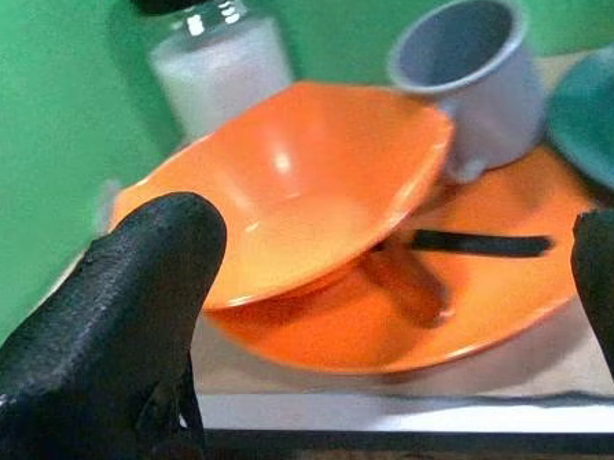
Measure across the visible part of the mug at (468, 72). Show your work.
Actual size ≈ 10.5 cm
Endpoints: (436, 7), (513, 160)
Size in pixels = sqrt((513 - 436)^2 + (160 - 7)^2) = 171 px
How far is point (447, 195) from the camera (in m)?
0.337
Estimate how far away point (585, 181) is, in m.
0.303
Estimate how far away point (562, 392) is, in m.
0.229
